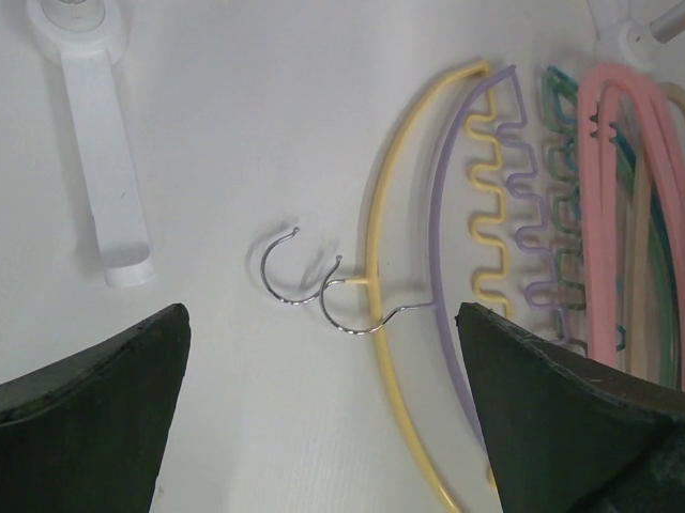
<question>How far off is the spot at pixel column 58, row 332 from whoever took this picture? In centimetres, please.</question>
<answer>Roughly 27.4 cm.</answer>
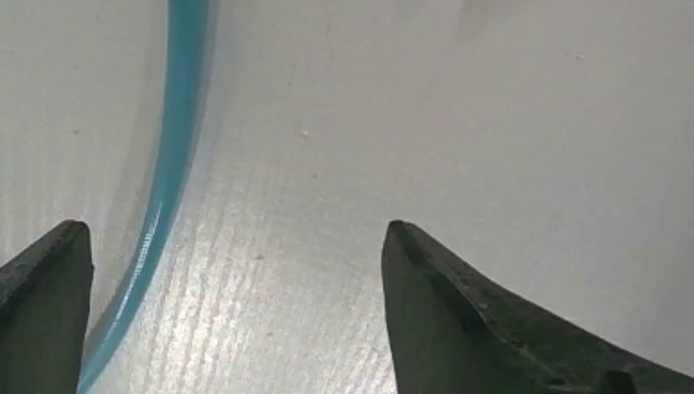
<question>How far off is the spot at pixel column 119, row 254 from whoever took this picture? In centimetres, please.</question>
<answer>Roughly 21.0 cm.</answer>
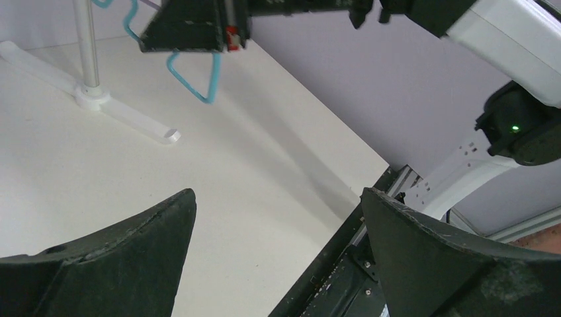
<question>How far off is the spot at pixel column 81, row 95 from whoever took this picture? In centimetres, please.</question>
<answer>Roughly 53.4 cm.</answer>
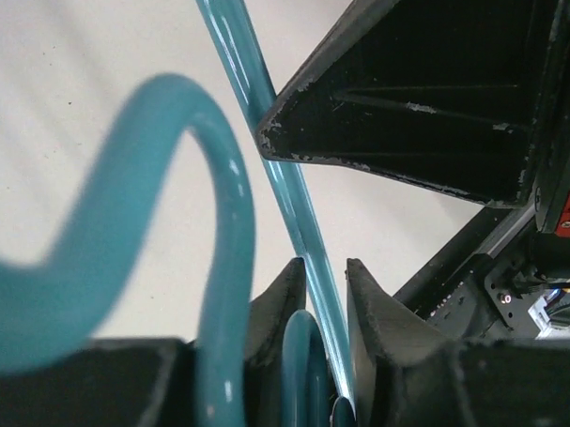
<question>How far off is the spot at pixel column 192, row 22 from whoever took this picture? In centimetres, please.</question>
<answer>Roughly 34.9 cm.</answer>
